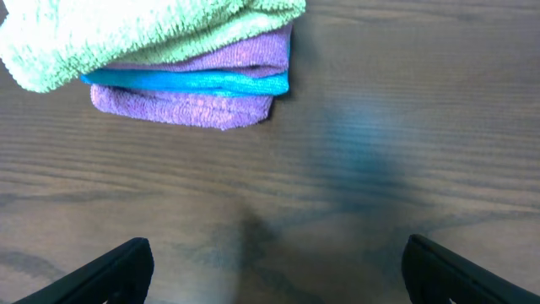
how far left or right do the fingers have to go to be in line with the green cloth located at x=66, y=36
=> Left: 10.4 centimeters.
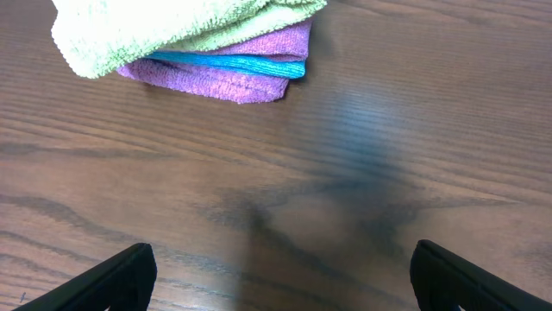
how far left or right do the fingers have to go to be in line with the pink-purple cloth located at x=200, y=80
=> Left: 6.5 centimeters.
